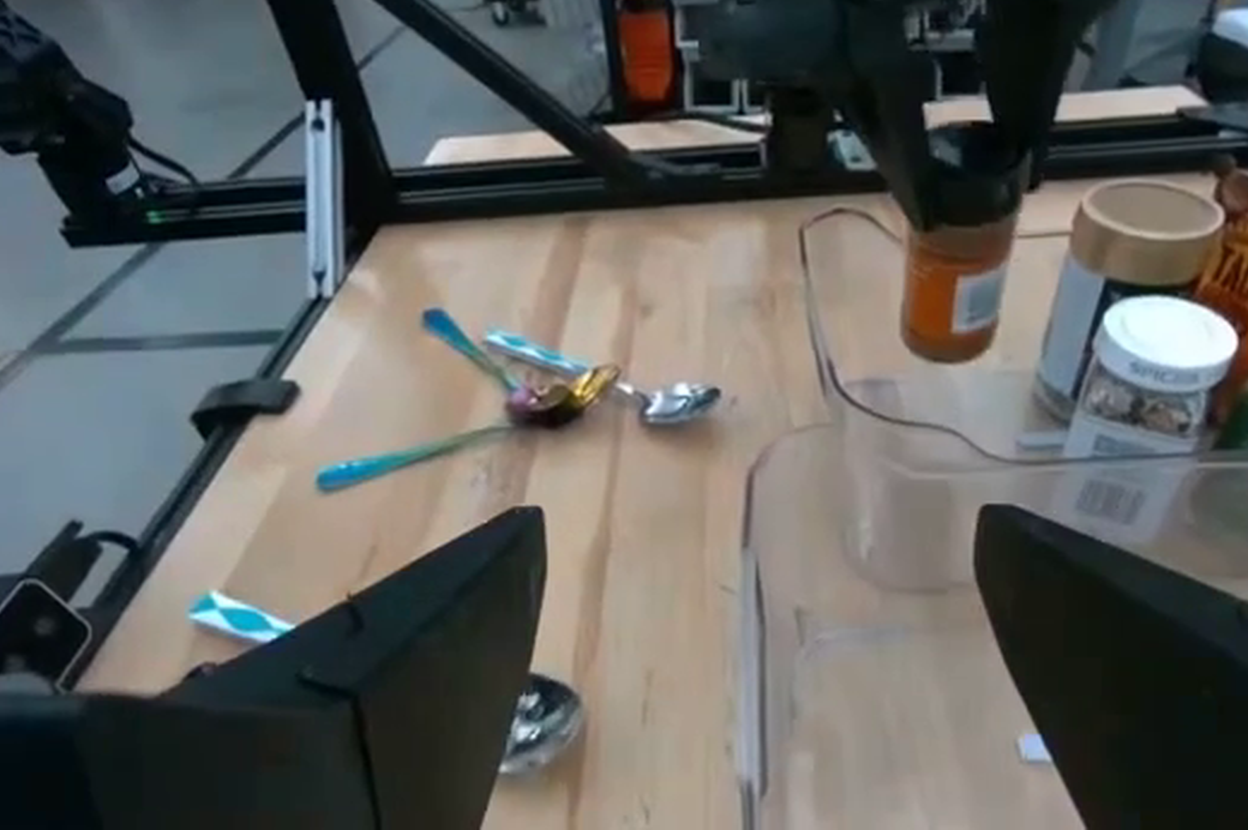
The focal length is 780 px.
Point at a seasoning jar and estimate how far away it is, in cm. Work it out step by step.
Pixel: (1146, 221)
Endpoints: (1039, 400), (1174, 184)
Apparent size = √((1174 − 1039)² + (400 − 184)²) = 255 px
Physical size ≈ 12.0 cm
Depth = focal length × physical size ÷ apparent size = 780 × 12.0 ÷ 255 = 36.7 cm
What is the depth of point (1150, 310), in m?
0.295
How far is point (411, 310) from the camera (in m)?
0.549
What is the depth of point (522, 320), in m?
0.526
